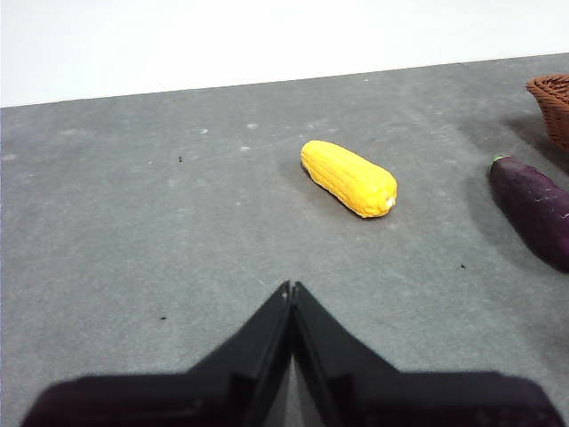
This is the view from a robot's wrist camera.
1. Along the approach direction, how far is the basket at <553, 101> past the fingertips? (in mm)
Around 325 mm forward.
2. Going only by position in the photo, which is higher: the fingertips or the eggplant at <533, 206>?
In the photo, the eggplant at <533, 206> appears higher than the fingertips.
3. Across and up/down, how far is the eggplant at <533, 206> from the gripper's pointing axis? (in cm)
The gripper should go 19.0 cm to the right and 3.4 cm down.
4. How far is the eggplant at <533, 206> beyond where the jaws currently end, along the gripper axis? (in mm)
About 184 mm along the axis.
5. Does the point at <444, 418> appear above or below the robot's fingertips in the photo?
In the photo, the point at <444, 418> is below the robot's fingertips.
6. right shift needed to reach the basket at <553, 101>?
Yes
